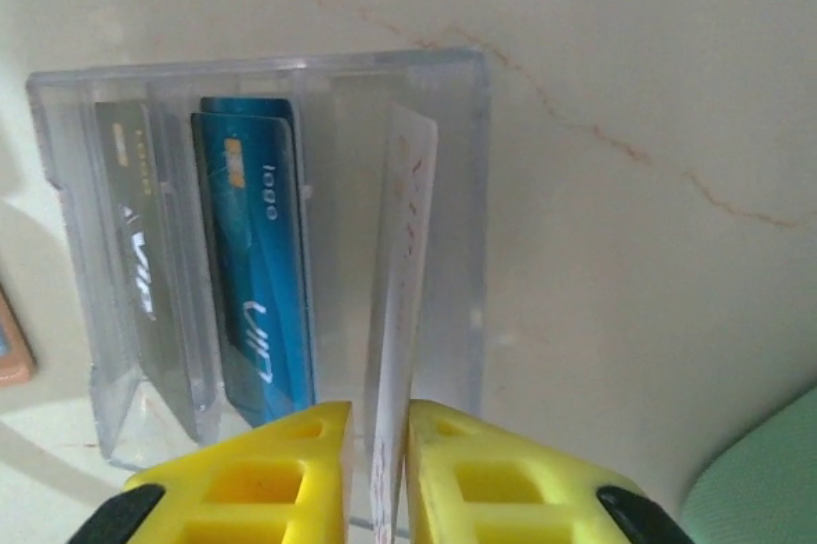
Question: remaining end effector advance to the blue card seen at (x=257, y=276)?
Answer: About 36mm along the axis.

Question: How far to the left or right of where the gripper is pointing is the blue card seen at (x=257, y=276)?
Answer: That's 27mm left.

